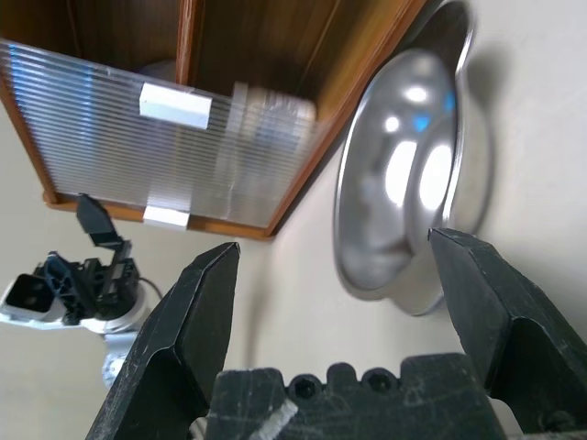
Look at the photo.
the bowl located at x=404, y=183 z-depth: 225 mm
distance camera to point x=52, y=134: 374 mm
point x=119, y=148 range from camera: 391 mm
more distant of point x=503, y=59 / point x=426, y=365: point x=503, y=59
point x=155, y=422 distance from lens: 63 mm
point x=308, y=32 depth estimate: 451 mm
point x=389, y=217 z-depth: 231 mm
